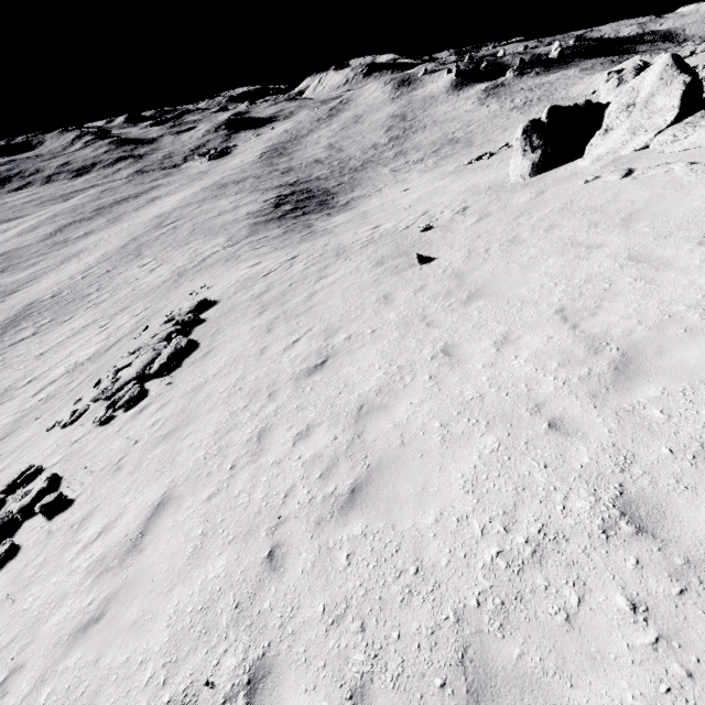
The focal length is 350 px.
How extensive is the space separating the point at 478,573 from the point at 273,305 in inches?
486

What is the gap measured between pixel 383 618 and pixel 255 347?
8.94 meters

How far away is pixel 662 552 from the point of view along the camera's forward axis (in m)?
3.18

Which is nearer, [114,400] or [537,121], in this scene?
[114,400]

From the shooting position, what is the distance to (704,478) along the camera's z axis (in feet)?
11.5

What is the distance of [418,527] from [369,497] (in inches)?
34.1

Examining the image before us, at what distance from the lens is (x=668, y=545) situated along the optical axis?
3.20 m

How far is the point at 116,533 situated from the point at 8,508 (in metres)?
5.43

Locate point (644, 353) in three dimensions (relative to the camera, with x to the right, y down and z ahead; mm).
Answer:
(4239, 8, 5109)

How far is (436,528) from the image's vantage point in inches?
167

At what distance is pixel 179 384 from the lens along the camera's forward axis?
1135cm

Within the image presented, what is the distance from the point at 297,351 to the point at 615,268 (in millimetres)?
7641

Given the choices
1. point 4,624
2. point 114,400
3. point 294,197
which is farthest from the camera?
point 294,197

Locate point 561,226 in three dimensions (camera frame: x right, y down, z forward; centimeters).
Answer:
(599, -362, 1012)

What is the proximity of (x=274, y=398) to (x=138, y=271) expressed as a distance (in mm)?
31938

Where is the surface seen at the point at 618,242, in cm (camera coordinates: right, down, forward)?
(602, -248, 797)

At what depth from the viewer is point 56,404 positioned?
58.9ft

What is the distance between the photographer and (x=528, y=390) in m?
5.45

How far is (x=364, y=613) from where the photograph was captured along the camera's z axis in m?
3.78

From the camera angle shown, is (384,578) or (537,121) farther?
(537,121)

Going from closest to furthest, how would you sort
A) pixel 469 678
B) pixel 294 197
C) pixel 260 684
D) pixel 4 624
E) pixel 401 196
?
pixel 469 678 → pixel 260 684 → pixel 4 624 → pixel 401 196 → pixel 294 197

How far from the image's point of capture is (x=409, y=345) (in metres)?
8.05

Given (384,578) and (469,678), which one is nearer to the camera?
(469,678)
